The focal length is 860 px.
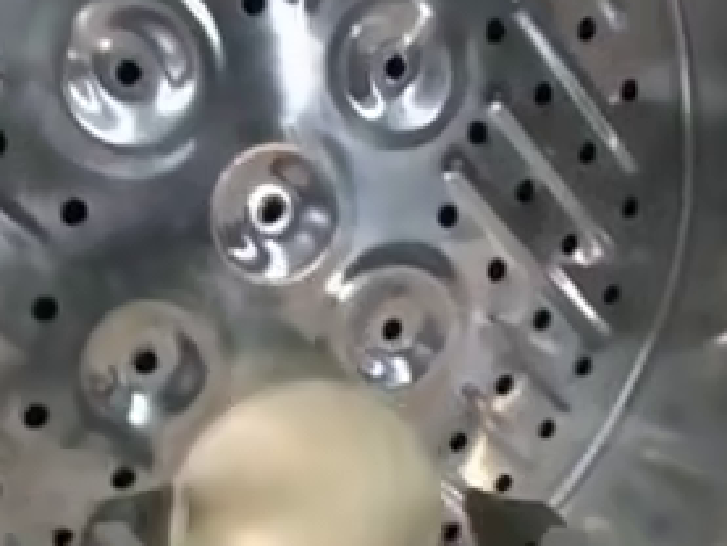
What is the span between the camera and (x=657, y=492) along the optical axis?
26.4 cm

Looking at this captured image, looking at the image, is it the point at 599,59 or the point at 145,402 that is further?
the point at 599,59

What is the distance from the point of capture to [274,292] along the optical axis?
0.780 feet

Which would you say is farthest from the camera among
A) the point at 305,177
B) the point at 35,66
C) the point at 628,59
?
the point at 628,59

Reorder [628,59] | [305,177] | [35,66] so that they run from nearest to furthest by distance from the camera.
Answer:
[35,66]
[305,177]
[628,59]

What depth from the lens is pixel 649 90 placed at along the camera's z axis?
10.94 inches

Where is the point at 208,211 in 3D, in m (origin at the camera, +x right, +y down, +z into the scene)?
(-0.041, -0.016, 0.225)

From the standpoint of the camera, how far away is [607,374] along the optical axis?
28.6 cm

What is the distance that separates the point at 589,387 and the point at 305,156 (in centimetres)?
12.3

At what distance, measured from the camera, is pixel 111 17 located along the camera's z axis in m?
0.20

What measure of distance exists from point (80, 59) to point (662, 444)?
202 mm

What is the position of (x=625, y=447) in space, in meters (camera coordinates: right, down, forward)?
(0.082, 0.056, 0.280)

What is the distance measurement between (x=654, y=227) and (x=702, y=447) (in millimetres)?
71

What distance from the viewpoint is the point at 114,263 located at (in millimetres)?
216

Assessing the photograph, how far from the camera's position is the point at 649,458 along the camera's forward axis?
0.27 metres

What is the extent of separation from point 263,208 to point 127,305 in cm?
4.5

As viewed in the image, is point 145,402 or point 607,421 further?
point 607,421

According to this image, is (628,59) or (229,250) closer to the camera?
(229,250)

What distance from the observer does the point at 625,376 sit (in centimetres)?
28.7

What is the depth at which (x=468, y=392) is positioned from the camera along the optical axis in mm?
269

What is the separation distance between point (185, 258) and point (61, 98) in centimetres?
5.1

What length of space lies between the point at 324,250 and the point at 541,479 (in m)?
0.11

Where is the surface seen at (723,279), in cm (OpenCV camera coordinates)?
(10.9, 0.2, 27.3)
